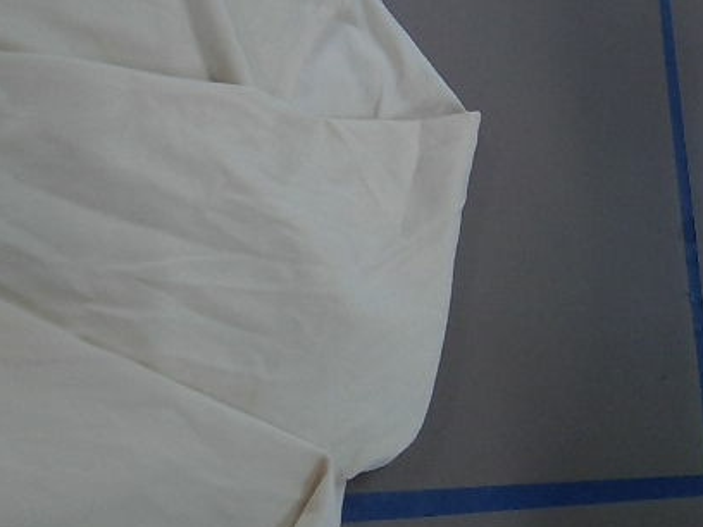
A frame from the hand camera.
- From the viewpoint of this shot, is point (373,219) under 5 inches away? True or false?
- false
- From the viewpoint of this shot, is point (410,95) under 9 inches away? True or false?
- false
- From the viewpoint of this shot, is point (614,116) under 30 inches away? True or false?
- true
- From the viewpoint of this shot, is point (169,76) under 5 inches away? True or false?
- false
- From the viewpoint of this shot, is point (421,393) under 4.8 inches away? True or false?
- false
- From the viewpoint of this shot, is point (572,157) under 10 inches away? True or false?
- false
